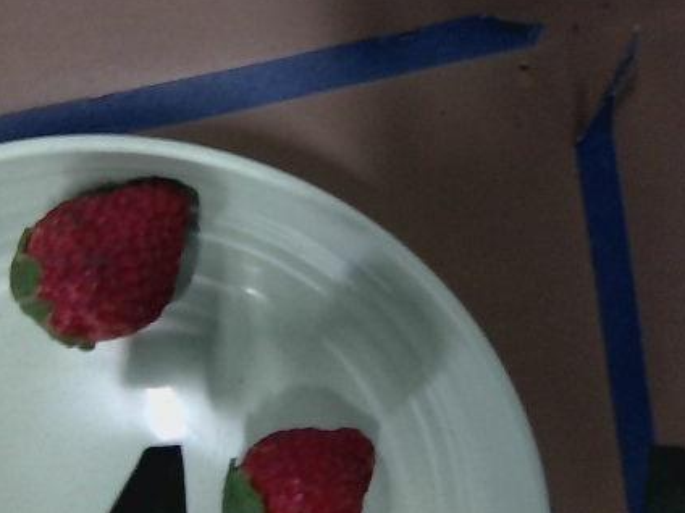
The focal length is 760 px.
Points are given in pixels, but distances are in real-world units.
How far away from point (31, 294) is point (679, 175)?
0.156 meters

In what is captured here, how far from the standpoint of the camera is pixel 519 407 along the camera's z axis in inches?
7.12

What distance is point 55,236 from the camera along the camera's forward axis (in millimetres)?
157

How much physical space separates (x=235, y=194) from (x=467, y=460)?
89 millimetres

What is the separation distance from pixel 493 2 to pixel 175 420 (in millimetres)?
130

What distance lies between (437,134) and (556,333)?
0.061m

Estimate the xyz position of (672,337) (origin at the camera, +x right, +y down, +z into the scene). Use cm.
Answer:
(8.7, 2.1, 20.0)

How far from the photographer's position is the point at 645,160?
0.189m

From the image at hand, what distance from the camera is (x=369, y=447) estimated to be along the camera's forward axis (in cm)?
18.7

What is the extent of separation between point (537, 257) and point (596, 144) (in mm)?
32

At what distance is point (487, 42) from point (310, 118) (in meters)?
0.047

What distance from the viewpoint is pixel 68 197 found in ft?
0.561

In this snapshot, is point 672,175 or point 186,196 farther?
point 672,175

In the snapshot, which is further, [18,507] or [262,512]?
[18,507]

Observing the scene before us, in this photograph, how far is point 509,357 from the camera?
0.646 ft

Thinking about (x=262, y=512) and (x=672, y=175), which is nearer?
(x=262, y=512)

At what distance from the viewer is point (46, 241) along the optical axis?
0.157 metres

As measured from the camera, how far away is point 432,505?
0.654 ft

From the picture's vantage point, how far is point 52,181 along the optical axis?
168 mm

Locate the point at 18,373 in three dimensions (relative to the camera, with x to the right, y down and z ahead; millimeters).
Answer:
(-79, 29, 186)

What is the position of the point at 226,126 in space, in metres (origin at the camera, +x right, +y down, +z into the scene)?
(-0.028, -0.031, 0.181)
